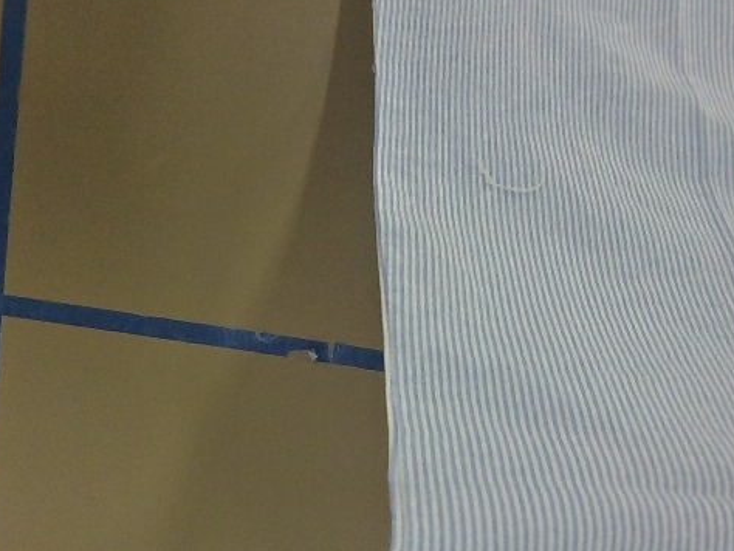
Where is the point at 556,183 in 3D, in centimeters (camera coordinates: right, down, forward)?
(8.1, -3.9, 31.5)

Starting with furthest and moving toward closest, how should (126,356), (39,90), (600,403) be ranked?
1. (126,356)
2. (39,90)
3. (600,403)

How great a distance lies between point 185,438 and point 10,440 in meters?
0.081

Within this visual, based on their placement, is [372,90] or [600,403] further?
[372,90]

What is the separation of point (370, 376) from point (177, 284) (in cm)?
10.0

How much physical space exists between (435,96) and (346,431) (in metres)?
0.158

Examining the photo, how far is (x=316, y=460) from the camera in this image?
34.2 cm

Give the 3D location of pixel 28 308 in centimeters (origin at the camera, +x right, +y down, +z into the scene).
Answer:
(-15.3, 1.5, 31.8)

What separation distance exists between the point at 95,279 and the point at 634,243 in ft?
0.782

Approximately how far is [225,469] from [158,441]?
3.4cm

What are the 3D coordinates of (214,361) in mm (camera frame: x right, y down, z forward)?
(-71, 40, 331)

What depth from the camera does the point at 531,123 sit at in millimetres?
320

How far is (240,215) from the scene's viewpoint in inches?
12.70

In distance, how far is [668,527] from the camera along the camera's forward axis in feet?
0.854

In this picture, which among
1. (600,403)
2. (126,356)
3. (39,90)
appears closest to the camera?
(600,403)

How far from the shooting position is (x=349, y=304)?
1.092ft

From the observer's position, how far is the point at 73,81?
0.306 metres

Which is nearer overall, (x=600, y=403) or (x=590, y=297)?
(x=600, y=403)

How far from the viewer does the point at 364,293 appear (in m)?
0.333

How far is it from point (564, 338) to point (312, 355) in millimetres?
113

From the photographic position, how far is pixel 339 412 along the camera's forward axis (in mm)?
340

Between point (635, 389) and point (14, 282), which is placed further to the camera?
point (14, 282)

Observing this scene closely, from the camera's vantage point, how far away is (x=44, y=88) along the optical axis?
305 millimetres
